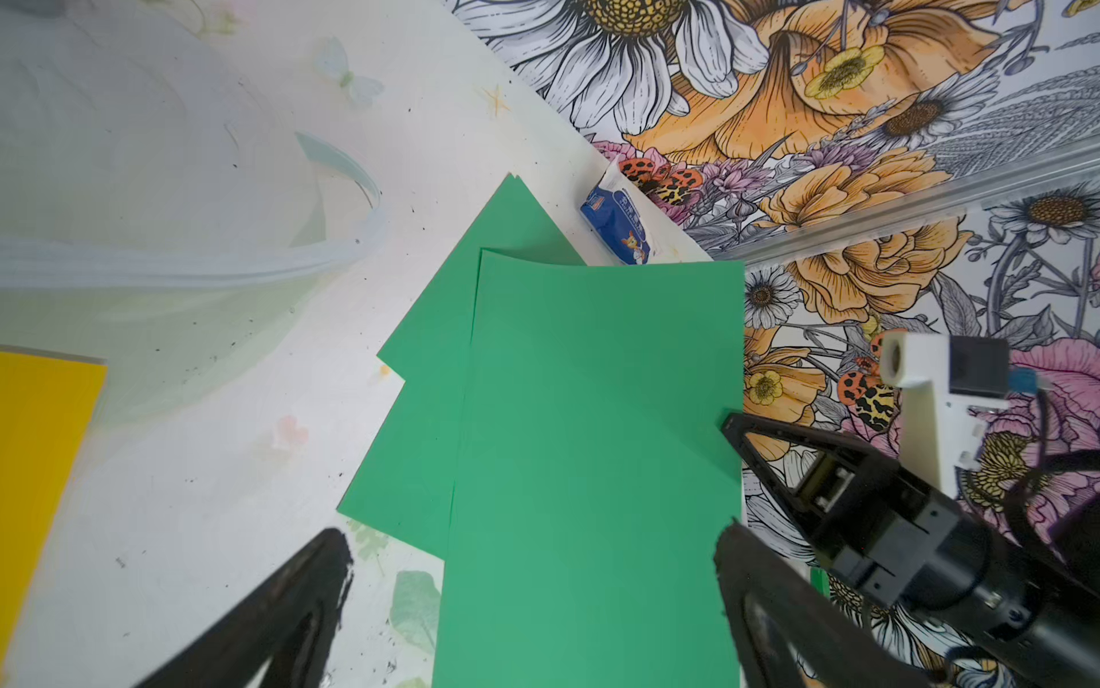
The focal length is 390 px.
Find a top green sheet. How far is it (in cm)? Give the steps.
Pixel: (597, 485)
Edges: (457, 469), (740, 475)
Span in the image = sqrt((740 - 457)**2 + (475 - 469)**2) = 283 px
Real span ~ 19.5 cm
Depth = focal length * real span / span in the image = 390 * 19.5 / 283 = 26.9 cm
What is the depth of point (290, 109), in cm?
23.0
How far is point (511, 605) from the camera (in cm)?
26.1
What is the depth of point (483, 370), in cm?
29.6
